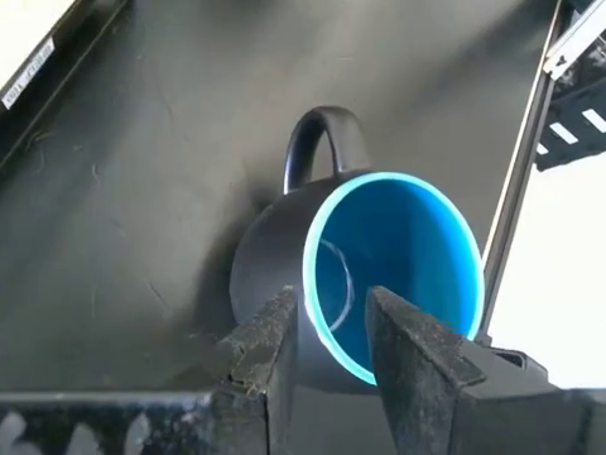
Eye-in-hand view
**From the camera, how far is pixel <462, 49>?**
37.1 centimetres

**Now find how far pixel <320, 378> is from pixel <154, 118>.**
17.5 centimetres

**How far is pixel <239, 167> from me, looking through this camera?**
25.9 centimetres

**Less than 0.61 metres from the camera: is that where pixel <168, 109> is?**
yes

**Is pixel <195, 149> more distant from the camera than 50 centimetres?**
no

